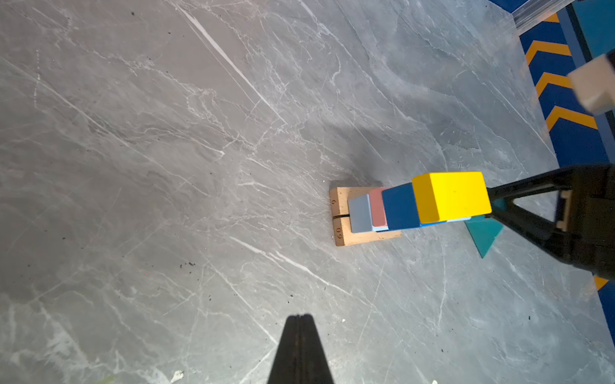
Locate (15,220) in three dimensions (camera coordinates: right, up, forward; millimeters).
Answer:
(-175, -16, 145)

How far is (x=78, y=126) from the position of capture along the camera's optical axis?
0.167 m

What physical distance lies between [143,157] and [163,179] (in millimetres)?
21

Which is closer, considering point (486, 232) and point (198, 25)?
point (198, 25)

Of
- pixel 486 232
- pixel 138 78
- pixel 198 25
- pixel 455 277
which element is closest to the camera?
pixel 138 78

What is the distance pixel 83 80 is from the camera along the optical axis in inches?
6.83

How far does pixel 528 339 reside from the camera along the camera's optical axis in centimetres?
35.5

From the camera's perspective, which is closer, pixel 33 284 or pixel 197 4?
pixel 33 284

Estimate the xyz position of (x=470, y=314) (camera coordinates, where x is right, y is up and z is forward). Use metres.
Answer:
(0.196, -0.138, 0.311)

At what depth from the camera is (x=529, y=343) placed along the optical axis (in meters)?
0.354

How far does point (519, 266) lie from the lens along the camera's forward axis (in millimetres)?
382

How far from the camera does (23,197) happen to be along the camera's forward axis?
0.486 feet

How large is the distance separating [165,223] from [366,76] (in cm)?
27.2

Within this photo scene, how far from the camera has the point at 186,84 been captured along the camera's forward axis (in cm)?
20.7

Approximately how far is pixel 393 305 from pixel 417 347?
0.048m

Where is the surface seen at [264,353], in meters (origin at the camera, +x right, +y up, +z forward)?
(-0.034, -0.117, 0.195)

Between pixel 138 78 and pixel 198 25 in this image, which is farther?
pixel 198 25

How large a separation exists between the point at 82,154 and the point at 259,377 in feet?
0.642

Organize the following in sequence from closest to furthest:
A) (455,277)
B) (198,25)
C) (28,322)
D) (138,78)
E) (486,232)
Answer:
(28,322) → (138,78) → (198,25) → (455,277) → (486,232)

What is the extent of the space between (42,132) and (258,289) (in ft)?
0.586

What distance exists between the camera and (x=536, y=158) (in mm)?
485

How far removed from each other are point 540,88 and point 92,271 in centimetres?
88.4

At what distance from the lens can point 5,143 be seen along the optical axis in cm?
14.9
